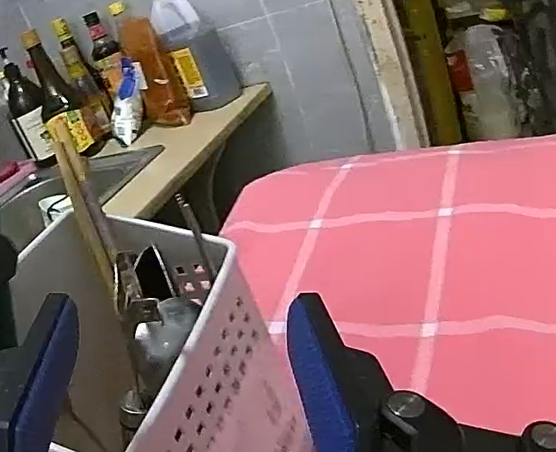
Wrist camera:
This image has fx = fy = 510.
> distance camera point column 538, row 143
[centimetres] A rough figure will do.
40
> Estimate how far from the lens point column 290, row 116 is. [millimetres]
936
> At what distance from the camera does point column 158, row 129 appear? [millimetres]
880
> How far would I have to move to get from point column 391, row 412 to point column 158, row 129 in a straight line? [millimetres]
856
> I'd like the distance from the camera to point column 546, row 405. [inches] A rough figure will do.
9
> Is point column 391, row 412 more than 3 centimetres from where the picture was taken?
yes
